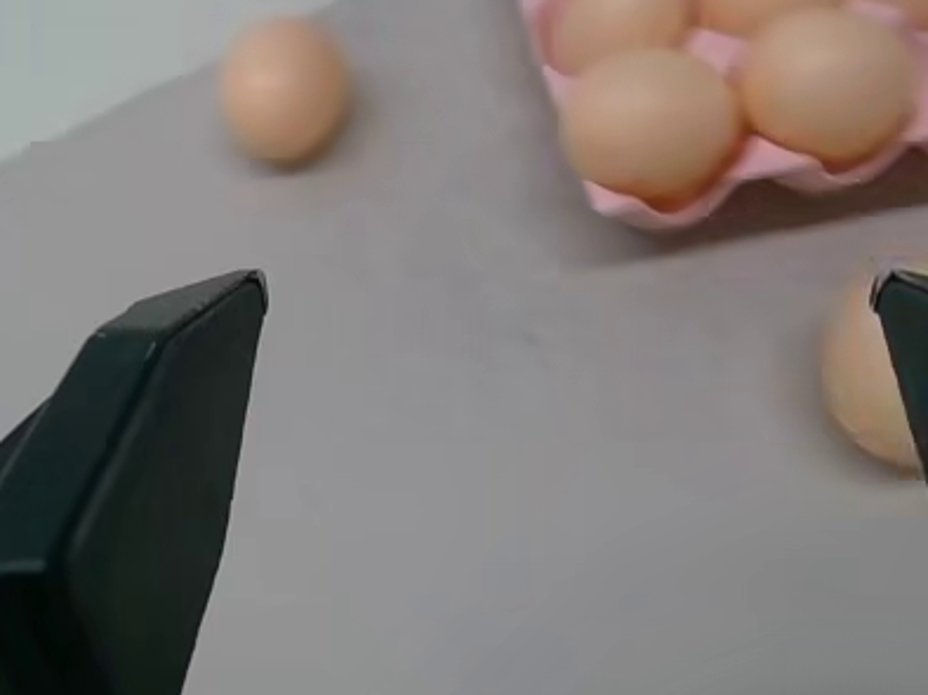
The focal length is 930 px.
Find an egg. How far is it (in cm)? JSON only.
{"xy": [286, 78], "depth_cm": 27.2}
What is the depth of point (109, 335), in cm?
7.7
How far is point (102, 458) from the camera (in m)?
0.07
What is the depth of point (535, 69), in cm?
30.9
